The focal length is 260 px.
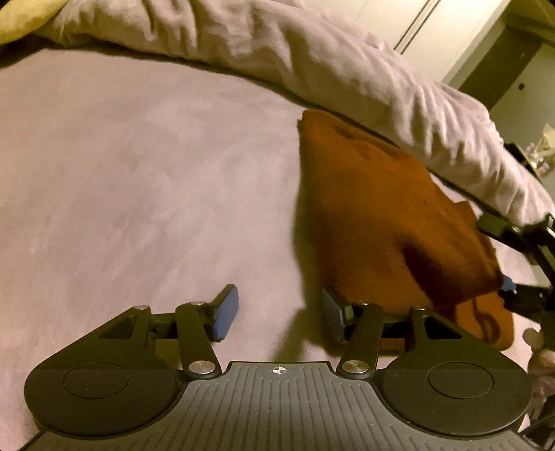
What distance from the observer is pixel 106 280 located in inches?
5.24

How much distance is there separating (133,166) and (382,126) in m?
0.36

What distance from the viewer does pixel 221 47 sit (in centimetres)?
30.4

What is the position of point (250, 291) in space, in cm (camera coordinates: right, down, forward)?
(-1.9, 4.2, 17.1)

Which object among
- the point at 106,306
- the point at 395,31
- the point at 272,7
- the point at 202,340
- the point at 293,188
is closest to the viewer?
the point at 202,340

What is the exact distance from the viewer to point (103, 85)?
0.23 metres

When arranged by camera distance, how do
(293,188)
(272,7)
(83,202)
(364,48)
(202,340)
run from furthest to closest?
(364,48) > (272,7) > (293,188) > (83,202) > (202,340)

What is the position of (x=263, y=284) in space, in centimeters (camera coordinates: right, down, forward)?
(-1.1, 3.9, 17.9)

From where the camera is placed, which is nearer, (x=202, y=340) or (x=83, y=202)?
(x=202, y=340)

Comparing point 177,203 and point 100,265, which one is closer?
point 100,265

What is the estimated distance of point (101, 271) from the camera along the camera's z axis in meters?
0.13

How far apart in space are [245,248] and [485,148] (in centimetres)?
50.5

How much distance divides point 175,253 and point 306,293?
98 millimetres

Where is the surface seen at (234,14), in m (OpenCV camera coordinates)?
(-0.065, -0.314, 0.279)

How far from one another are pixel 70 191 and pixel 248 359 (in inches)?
7.03

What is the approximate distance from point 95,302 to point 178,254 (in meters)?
0.07

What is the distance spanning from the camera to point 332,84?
13.31 inches

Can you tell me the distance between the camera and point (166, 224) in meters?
0.17

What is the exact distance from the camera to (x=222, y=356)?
5.43 inches

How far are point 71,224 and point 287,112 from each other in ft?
0.97

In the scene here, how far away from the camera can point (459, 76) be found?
273.3 cm

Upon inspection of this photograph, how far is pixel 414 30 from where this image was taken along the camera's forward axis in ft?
4.38

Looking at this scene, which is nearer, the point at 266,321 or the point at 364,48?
the point at 266,321
